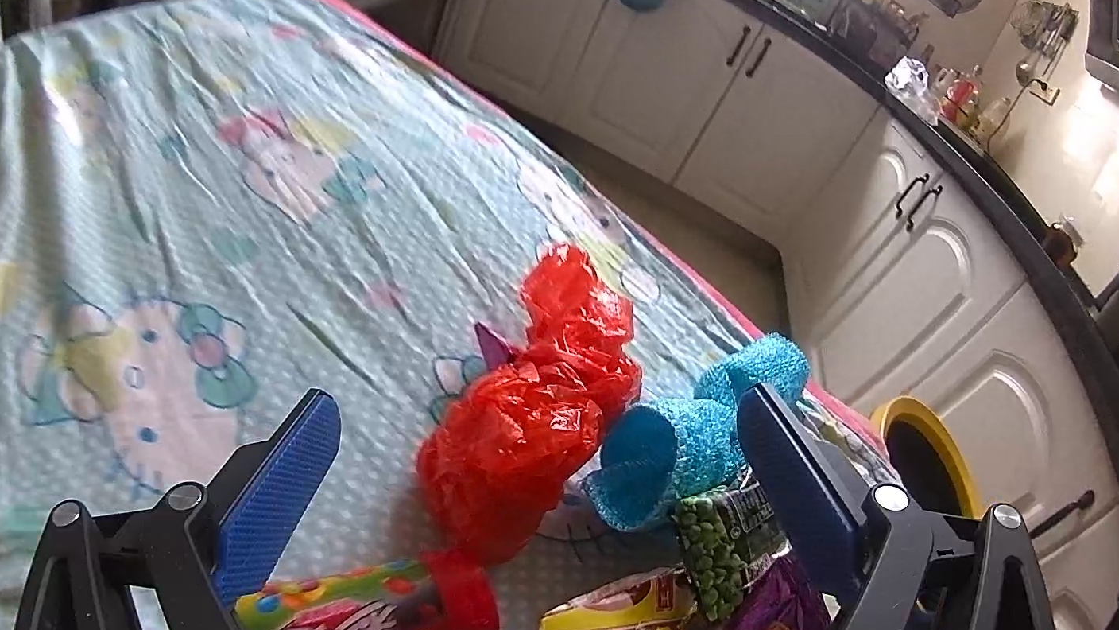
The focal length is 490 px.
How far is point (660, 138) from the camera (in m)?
1.395
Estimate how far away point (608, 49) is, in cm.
128.3
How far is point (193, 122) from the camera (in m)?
0.251
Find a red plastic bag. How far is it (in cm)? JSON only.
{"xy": [503, 451], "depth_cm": 13.5}
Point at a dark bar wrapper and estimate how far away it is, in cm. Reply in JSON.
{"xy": [781, 624], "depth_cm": 11.8}
